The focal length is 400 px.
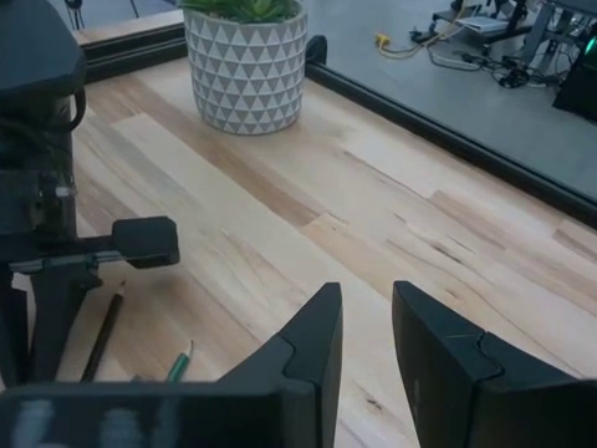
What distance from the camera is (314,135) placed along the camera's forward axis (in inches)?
19.45

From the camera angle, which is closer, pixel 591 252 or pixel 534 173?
pixel 591 252

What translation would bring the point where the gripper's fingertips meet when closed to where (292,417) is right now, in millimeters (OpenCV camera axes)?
(-19, 4, -61)

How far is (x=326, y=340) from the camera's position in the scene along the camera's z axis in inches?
2.80

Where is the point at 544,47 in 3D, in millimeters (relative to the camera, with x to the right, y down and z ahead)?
(1858, -1332, 2902)

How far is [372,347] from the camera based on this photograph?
294mm

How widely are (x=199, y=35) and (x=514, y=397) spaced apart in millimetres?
443

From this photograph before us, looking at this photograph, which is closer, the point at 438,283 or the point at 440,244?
the point at 438,283

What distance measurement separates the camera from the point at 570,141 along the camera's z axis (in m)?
2.152

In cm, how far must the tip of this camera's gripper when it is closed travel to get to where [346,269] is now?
24.0

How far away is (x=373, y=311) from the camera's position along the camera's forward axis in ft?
1.037

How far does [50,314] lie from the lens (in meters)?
0.261

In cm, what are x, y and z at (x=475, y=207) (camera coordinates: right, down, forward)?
(18.7, -1.8, 41.2)

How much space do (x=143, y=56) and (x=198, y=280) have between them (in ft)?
1.344

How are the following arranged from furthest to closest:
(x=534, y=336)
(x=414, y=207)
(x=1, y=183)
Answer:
(x=414, y=207) > (x=534, y=336) > (x=1, y=183)

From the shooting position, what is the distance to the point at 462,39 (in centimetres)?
318.2

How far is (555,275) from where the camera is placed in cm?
34.9

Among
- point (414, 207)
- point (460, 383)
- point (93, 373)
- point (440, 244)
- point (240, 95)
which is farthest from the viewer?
point (240, 95)

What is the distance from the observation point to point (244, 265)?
1.131 ft

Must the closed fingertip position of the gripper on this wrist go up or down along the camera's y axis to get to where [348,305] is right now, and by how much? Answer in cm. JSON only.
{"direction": "down", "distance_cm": 4.6}

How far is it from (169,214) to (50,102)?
16.1 centimetres

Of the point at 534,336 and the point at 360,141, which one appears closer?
the point at 534,336

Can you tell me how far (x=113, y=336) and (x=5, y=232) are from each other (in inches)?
4.36

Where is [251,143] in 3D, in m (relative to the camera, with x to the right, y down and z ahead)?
(-0.053, -0.093, 0.474)

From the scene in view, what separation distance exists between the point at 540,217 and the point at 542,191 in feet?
0.117

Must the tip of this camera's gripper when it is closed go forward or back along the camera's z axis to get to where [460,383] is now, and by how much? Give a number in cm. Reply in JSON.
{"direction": "back", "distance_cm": 4.3}

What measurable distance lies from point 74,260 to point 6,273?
0.044m
